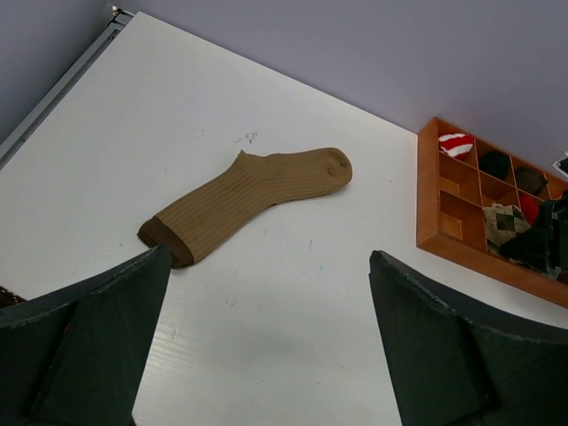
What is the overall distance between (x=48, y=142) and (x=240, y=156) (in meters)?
0.23

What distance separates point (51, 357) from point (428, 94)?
658mm

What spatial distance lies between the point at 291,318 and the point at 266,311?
0.103ft

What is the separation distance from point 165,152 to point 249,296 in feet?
0.73

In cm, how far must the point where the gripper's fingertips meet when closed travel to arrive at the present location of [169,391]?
26.4

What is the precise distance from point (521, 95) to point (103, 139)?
65.1 centimetres

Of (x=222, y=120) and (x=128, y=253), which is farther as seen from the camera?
(x=222, y=120)

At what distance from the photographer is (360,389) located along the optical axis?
39.9cm

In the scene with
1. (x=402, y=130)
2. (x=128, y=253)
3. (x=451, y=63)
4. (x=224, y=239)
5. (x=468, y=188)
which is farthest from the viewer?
(x=402, y=130)

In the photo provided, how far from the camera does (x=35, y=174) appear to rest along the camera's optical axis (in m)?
0.39

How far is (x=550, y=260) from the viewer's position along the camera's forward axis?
0.46 meters

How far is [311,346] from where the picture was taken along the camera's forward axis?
0.40 m

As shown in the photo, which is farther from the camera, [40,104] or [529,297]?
[529,297]

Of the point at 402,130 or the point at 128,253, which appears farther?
the point at 402,130

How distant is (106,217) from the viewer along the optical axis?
1.302 feet

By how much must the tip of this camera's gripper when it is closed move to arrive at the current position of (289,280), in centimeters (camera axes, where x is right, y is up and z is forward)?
(1.5, -6.3, 28.6)

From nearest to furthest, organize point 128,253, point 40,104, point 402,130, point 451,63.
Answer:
1. point 128,253
2. point 40,104
3. point 451,63
4. point 402,130

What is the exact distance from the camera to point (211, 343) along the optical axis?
14.56 inches

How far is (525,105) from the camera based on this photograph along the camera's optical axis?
0.58 meters

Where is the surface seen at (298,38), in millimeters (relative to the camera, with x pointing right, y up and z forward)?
(26, 292, 570)

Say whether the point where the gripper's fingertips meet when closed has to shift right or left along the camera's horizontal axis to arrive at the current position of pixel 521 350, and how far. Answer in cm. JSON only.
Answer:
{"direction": "right", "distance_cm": 4.4}

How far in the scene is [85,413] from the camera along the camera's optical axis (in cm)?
8.8

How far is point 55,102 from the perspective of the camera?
45.5 centimetres

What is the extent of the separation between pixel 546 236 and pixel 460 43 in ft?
1.01

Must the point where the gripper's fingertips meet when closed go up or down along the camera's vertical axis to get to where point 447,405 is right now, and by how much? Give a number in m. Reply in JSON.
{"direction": "down", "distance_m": 0.026}

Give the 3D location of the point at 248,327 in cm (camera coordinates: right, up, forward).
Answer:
(-3.9, -12.7, 39.0)

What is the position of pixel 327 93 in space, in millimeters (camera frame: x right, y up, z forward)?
(82, 225, 641)
